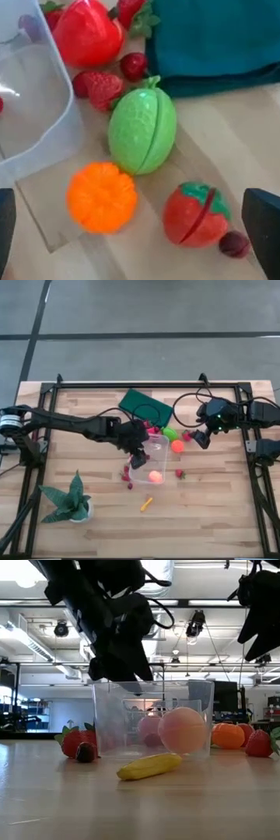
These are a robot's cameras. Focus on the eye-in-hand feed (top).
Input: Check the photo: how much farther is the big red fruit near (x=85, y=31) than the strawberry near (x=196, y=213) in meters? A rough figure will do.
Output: 0.05 m
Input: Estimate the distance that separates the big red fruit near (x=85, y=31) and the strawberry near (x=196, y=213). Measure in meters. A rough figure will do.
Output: 0.16 m
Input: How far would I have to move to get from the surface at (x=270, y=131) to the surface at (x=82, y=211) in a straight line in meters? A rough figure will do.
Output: 0.16 m
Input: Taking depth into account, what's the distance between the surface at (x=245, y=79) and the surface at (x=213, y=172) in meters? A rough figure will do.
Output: 0.08 m
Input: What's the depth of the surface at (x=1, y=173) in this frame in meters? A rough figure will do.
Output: 0.25 m
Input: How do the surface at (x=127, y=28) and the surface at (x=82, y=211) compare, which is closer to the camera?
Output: the surface at (x=82, y=211)
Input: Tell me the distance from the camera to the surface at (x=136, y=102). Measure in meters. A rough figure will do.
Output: 0.26 m
